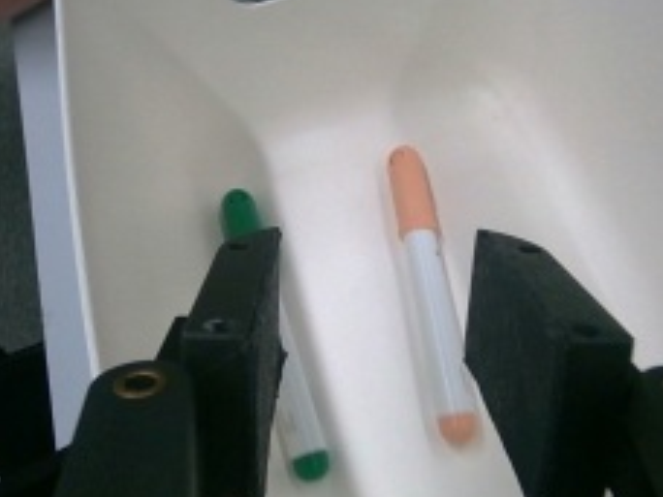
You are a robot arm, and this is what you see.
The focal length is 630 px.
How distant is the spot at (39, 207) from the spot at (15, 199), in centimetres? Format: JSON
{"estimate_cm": 95.3}
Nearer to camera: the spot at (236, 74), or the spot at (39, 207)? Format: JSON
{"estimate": "spot at (236, 74)"}
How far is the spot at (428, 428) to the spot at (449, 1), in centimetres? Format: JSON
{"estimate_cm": 18.3}
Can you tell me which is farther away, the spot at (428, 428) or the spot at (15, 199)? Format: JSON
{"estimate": "spot at (15, 199)"}
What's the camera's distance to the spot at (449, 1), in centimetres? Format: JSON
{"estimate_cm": 27.6}
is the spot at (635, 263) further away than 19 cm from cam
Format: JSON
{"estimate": true}
